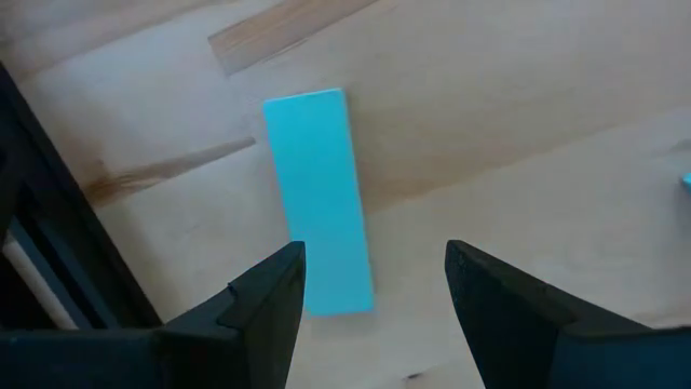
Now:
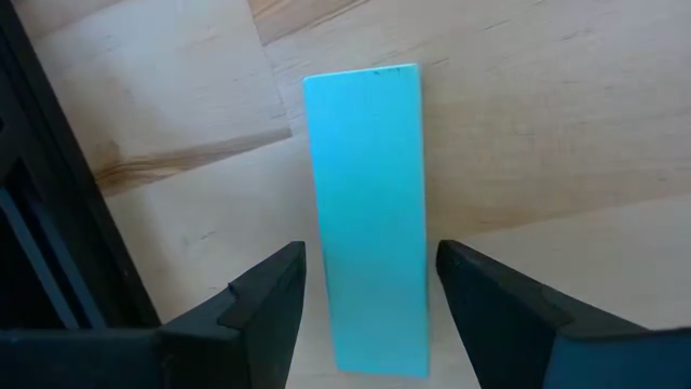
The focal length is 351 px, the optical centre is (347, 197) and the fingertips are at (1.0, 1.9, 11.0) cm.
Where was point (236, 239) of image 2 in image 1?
[217, 231]
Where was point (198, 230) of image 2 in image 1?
[181, 227]
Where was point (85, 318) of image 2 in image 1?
[94, 313]
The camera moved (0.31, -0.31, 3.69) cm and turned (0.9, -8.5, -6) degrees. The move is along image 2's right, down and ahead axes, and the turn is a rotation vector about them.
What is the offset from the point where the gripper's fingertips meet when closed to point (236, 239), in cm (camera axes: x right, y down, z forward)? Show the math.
Match in image 1: (217, 231)
Lens distortion: small
Without the rotation = (217, 231) rotated by (-0.9, 8.5, 6) degrees = (270, 224)
Shift in x = 270 - 236 = 34 px
Pixels from centre = 270 - 347 = -77 px
Depth = (focal length × move right - pixels from centre × move ahead) / shift = (351 × 0.31 - (-77) × 3.69) / 34 = (108.81 - (-284.13)) / 34 = 392.94 / 34 = 11.6 cm
Right of the camera = (x - centre x) × depth / focal length = (236 - 347) × 11.6 / 351 = -3.7 cm
Down from the camera = (y - centre y) × depth / focal length = (239 - 197) × 11.6 / 351 = 1.4 cm
Offset = (right, down, depth) - fingertips = (-3.7, 1.4, 11.6) - (1.0, 1.9, 11.0) = (-4.7, -0.5, 0.6) cm
Is that point where the fingertips would close? maybe
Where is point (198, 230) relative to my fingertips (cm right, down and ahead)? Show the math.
Match in image 1: (181, 227)
Lens distortion: small
Without the rotation = (181, 227) rotated by (-0.9, 8.5, 6) degrees = (238, 217)
Shift in x = 238 - 198 = 40 px
Pixels from centre = 238 - 347 = -109 px
Depth = (focal length × move right - pixels from centre × move ahead) / shift = (351 × 0.31 - (-109) × 3.69) / 40 = (108.81 - (-402.21)) / 40 = 511.02 / 40 = 12.8 cm
Right of the camera = (x - centre x) × depth / focal length = (198 - 347) × 12.8 / 351 = -5.4 cm
Down from the camera = (y - centre y) × depth / focal length = (230 - 197) × 12.8 / 351 = 1.2 cm
Offset = (right, down, depth) - fingertips = (-5.4, 1.2, 12.8) - (1.0, 1.9, 11.0) = (-6.4, -0.7, 1.8) cm
Is that point where the fingertips would close? no
